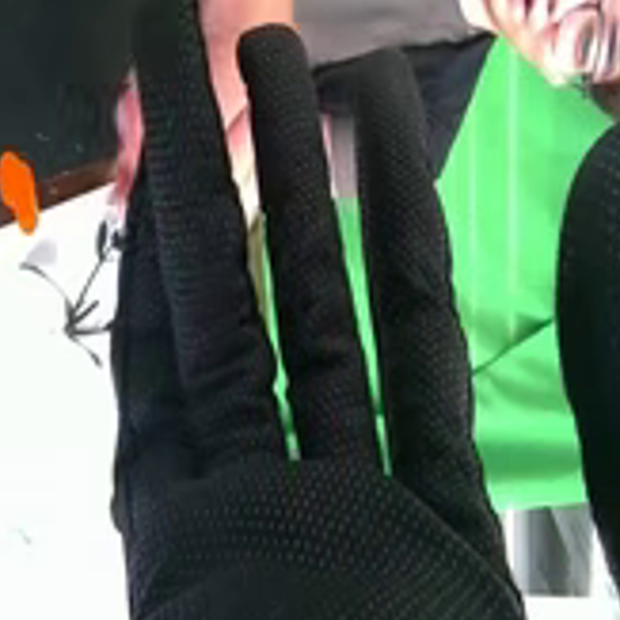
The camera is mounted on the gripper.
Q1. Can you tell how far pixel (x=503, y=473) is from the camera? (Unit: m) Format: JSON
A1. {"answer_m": 1.848}

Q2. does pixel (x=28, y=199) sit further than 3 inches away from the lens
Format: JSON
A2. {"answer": true}

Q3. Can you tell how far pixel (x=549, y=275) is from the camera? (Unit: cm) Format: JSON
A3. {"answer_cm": 161.3}

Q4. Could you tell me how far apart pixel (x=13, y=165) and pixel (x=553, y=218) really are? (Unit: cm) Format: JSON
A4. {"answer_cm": 173.7}

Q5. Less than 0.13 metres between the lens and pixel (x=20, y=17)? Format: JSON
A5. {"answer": false}

